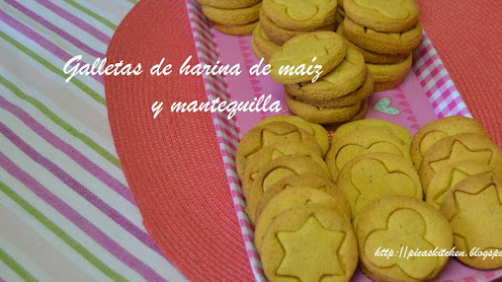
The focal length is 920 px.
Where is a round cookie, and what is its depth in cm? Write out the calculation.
Position in the image: (399, 237)
Endpoints: (356, 227), (449, 253)
Span in the image = sqrt((449 - 356)**2 + (253 - 227)**2) = 97 px
Actual span ~ 6.0 cm
Distance = focal length * actual span / span in the image = 920 * 6.0 / 97 = 56.9 cm
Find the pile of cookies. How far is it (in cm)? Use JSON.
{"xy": [471, 191], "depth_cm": 59.7}
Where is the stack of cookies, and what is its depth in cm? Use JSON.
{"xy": [295, 208], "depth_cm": 57.2}
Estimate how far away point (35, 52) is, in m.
0.790
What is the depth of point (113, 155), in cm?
69.4
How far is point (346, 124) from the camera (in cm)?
69.8
